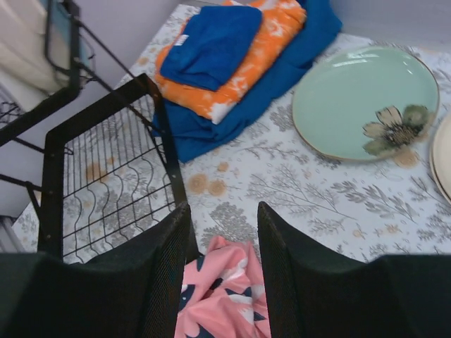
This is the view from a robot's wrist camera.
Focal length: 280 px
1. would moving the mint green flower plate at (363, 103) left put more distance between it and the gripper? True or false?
false
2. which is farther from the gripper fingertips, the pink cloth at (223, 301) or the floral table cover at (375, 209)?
floral table cover
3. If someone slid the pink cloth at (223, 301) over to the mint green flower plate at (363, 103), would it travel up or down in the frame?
up
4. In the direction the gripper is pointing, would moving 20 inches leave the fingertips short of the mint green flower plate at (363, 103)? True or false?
false
